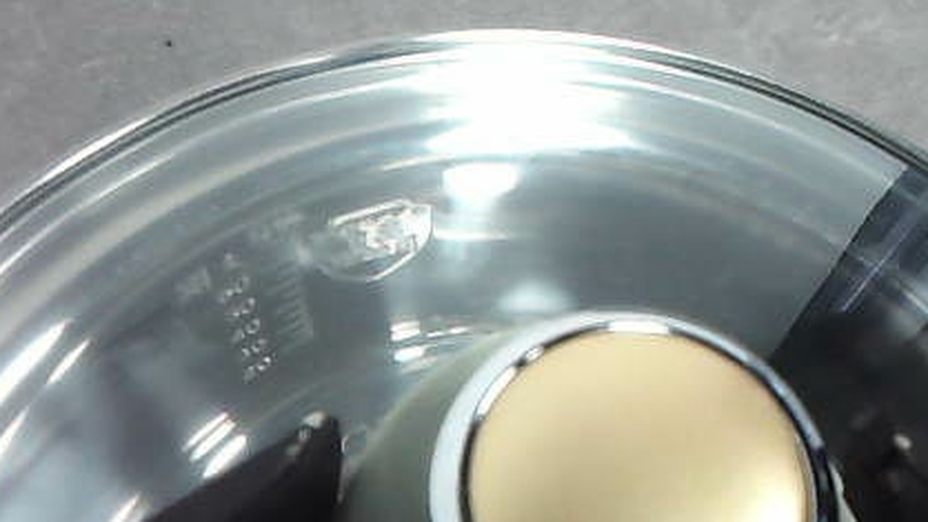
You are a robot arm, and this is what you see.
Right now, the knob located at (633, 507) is 2.7 cm from the gripper tips.
